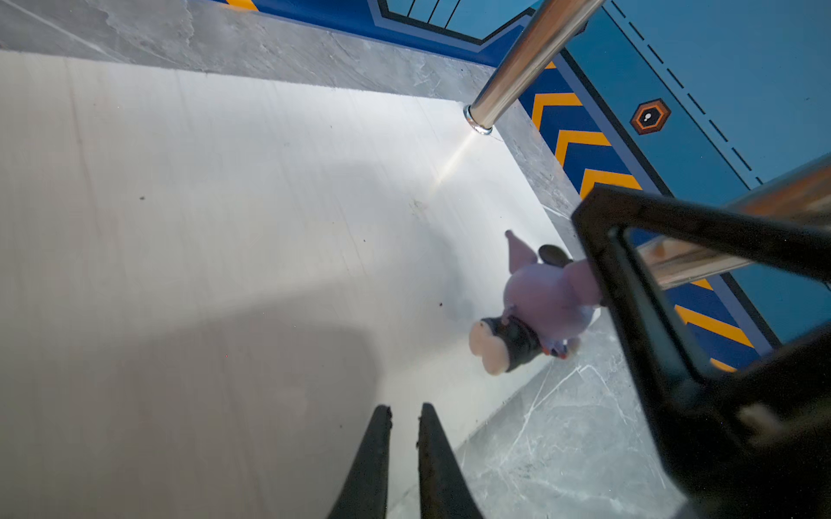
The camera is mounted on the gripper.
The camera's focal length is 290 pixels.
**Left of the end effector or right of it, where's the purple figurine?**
right

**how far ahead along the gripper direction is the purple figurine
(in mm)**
36 mm

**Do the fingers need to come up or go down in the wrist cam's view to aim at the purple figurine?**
up

